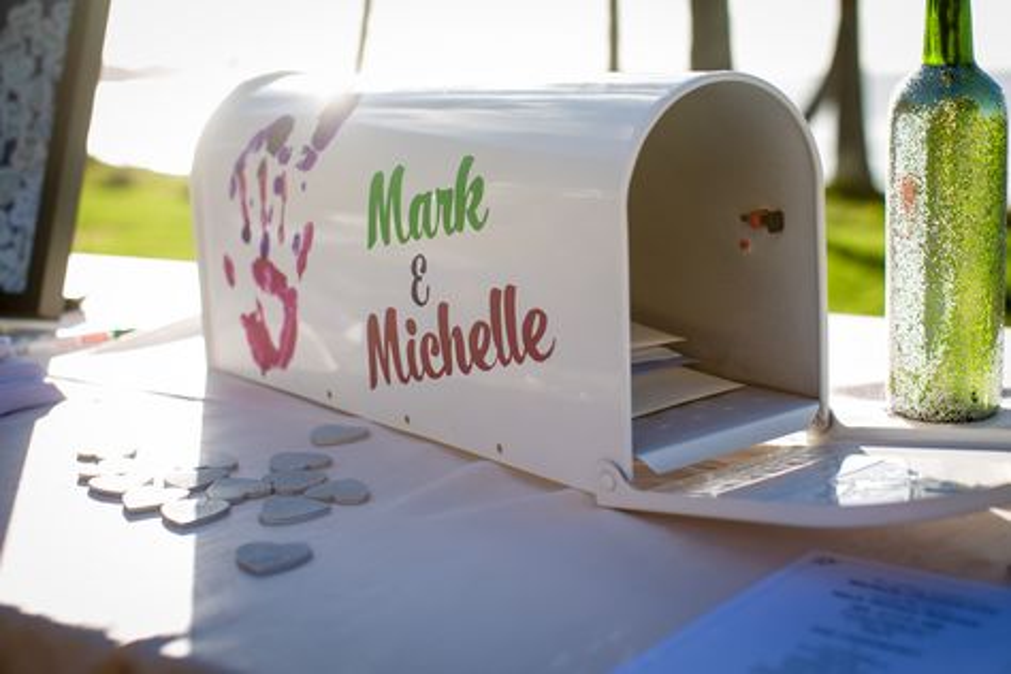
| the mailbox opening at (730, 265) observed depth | 42.6 inches |
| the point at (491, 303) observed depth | 39.8 inches |
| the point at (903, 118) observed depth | 40.1 inches |
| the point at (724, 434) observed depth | 39.1 inches |
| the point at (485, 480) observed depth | 39.2 inches |
